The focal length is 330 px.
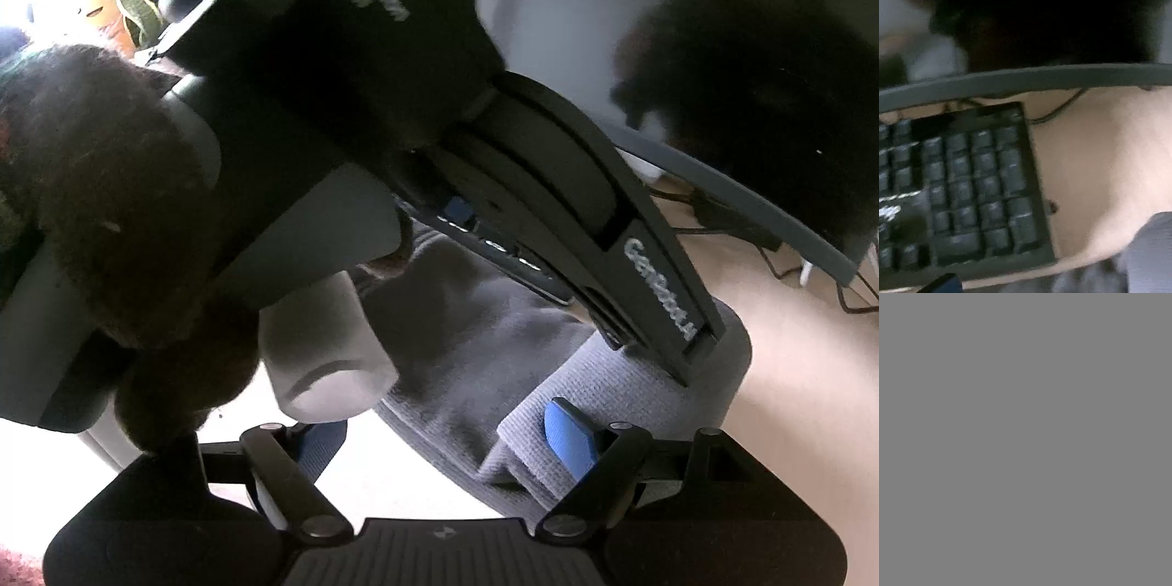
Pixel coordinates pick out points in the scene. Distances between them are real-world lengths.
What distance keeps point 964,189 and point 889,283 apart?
8.3 centimetres

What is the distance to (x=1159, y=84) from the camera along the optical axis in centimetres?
23.2

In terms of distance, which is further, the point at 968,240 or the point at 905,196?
the point at 905,196

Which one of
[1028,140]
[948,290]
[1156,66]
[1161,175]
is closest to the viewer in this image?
[948,290]

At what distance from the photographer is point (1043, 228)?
0.711 ft

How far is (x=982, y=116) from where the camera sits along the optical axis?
0.265m

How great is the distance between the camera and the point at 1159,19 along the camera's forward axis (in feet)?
0.662

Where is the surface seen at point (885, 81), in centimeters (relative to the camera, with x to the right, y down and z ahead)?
(-9.4, -4.6, 21.0)

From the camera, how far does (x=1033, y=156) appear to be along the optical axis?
0.245 meters

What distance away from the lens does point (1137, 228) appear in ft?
0.788

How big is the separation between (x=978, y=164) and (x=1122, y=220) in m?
0.116

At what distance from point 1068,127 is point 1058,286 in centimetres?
16.9

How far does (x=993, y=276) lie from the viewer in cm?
20.6

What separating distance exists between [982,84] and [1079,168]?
0.386ft

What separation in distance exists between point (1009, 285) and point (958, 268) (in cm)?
3.5

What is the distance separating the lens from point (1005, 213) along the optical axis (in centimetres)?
21.6

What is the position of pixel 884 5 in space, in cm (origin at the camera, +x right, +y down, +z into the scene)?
(-8.7, -8.8, 18.0)

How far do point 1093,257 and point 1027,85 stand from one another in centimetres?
12.8

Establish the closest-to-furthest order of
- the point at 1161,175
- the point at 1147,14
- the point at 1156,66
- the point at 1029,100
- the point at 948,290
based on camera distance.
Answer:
the point at 948,290
the point at 1147,14
the point at 1156,66
the point at 1161,175
the point at 1029,100

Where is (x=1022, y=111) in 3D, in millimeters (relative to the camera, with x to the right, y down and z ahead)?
(-3, -29, 270)

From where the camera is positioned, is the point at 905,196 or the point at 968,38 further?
the point at 905,196

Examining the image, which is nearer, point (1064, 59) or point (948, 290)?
point (948, 290)

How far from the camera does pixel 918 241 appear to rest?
0.209 metres
